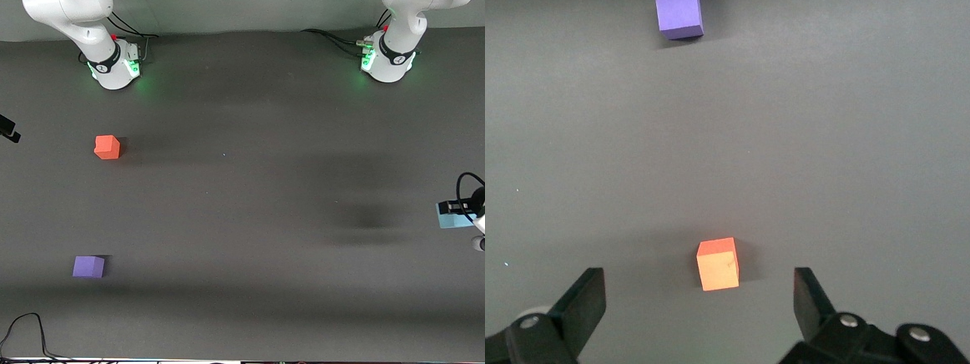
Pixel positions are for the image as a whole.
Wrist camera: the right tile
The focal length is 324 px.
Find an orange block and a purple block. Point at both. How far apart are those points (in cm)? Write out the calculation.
Orange block: at (718, 264), depth ≈ 52.8 cm
Purple block: at (677, 10), depth ≈ 47.1 cm
Gap in the image plane ≈ 39.3 cm
Depth gap = 52.8 − 47.1 = 5.7 cm
Straight-line distance = √(gap in the image plane² + depth gap²) = √(39.3² + 5.7²) = 39.7 cm
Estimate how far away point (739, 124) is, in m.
0.548
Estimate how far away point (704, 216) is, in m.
0.578
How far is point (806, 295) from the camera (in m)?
0.127
